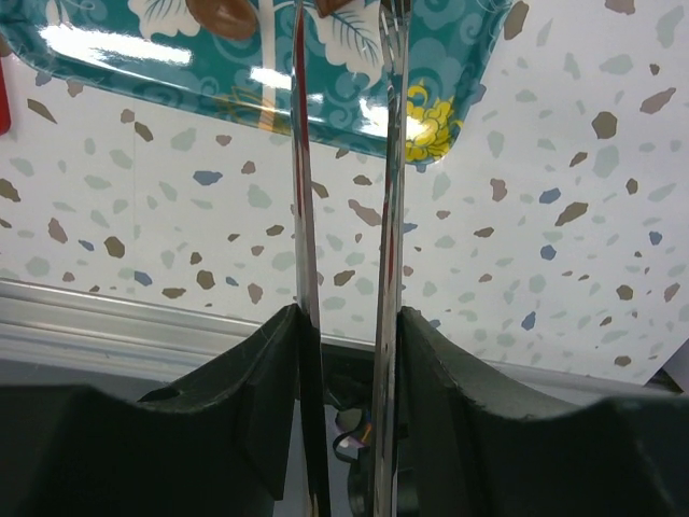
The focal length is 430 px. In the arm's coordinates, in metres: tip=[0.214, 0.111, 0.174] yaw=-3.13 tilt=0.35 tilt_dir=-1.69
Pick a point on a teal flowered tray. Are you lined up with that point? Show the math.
Teal flowered tray: at (142, 49)
Where the gripper would land: (340, 167)
Error right in the picture ≈ -0.114 m
Error up in the picture ≈ 0.075 m
Picture right, in the arm's axes = (cos(yaw), sin(yaw)) = (cos(-3.13), sin(-3.13)) = (-1.000, -0.012)
Picture up, in the arm's axes = (-sin(yaw), cos(yaw)) = (0.012, -1.000)
Move = error right × picture right + error up × picture up = -0.114 × (-1.000, -0.012) + 0.075 × (0.012, -1.000) = (0.115, -0.074) m
Target = tip + move = (0.214, 0.111) + (0.115, -0.074) = (0.329, 0.037) m
Length of the move = √(0.115² + (-0.074)²) = 0.137 m
Lined up (within 0.02 m)? 0.137 ≥ 0.02, so no
